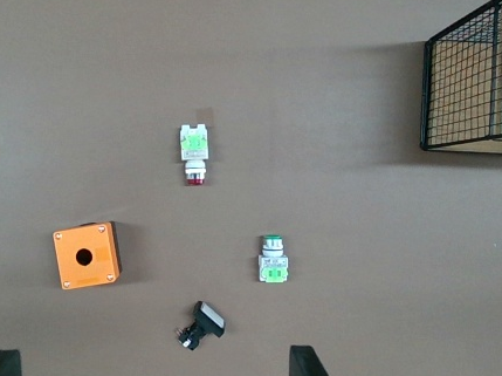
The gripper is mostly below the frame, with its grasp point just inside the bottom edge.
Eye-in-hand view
Q: What lateral offset do the fingertips have to make up to be aligned with the orange box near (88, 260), in centimetres?
A: 12.0 cm to the left
Q: How far does the hand have to reach forward to get level with the orange box, in centimetres?
A: 42.4 cm
